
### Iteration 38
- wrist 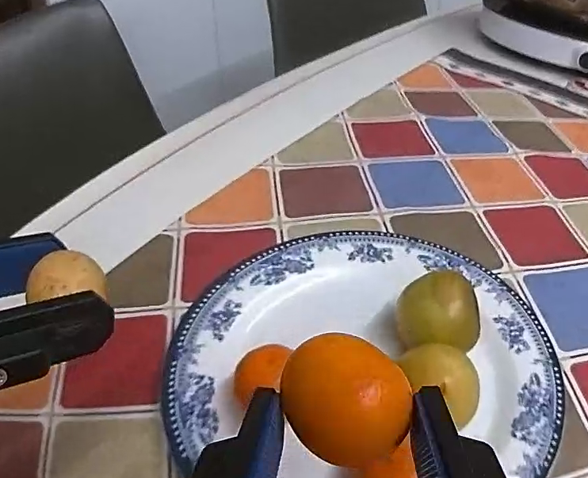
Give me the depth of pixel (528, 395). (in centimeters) 23.1 cm

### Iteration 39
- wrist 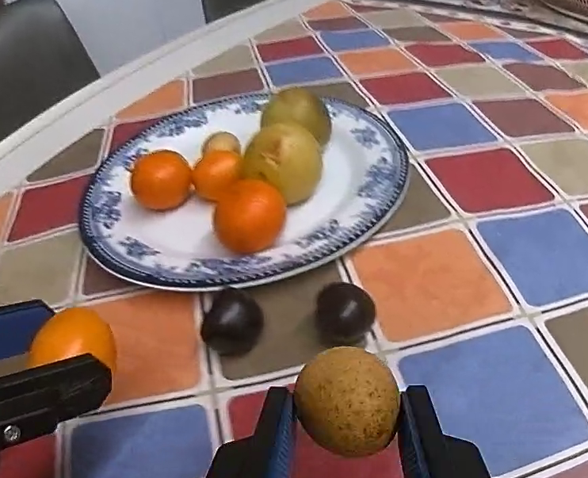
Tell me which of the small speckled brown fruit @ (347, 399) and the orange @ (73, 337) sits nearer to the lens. the small speckled brown fruit
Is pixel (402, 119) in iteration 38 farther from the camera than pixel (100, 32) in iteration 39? no
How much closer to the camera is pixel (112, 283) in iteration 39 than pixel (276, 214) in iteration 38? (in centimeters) 10.7 cm
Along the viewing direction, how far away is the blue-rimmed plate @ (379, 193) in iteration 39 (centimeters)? 28.1 cm
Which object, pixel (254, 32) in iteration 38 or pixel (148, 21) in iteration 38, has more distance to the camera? pixel (254, 32) in iteration 38
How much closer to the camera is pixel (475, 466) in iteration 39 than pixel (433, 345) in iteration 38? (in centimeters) 13.8 cm
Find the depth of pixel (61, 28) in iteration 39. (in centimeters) 79.1 cm
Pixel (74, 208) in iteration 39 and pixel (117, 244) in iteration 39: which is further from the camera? pixel (74, 208) in iteration 39
